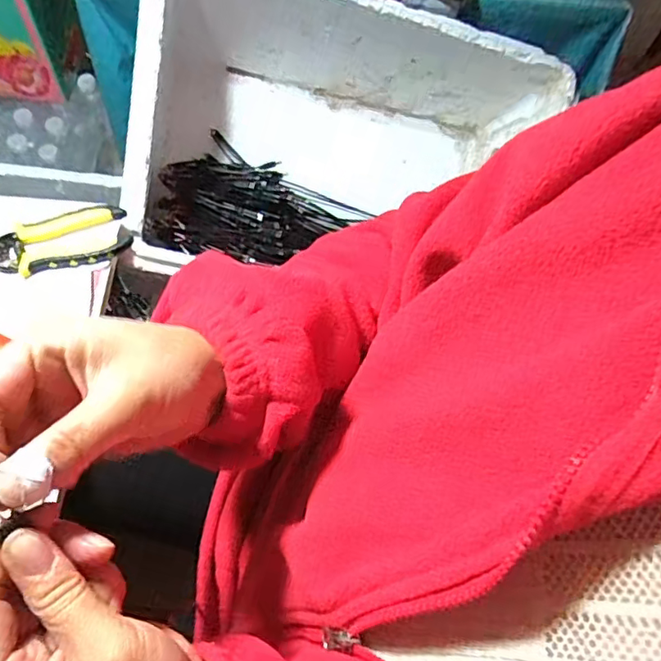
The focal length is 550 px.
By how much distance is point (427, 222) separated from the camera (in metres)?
0.367

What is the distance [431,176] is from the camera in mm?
881

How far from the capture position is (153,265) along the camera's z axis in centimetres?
56.1

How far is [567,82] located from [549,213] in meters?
0.570

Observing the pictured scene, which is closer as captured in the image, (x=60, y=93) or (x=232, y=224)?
(x=232, y=224)

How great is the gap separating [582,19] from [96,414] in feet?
2.501

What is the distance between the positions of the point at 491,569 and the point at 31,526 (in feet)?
0.570

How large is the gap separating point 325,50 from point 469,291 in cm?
56.5

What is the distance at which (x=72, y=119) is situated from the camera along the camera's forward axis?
100.2cm

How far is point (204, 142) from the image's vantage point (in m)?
0.780

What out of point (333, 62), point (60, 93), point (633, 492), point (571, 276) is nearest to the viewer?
point (633, 492)

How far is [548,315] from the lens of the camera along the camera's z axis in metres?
0.236

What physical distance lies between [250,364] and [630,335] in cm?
15.8

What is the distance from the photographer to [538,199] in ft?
0.820

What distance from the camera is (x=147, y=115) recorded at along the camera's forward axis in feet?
1.850

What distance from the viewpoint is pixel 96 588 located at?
0.693ft

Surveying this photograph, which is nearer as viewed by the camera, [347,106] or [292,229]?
[292,229]

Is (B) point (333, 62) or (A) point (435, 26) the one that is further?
(B) point (333, 62)

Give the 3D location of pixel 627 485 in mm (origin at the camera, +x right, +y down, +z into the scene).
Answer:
(94, 50, 180)

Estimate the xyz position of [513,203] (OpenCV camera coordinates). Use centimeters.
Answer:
(7.9, -5.4, 25.4)

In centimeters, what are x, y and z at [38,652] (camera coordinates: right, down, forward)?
(-11.2, 12.3, 19.2)

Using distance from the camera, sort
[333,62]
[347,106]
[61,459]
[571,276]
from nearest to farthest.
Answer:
[61,459]
[571,276]
[333,62]
[347,106]

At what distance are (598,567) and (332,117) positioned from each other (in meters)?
0.737
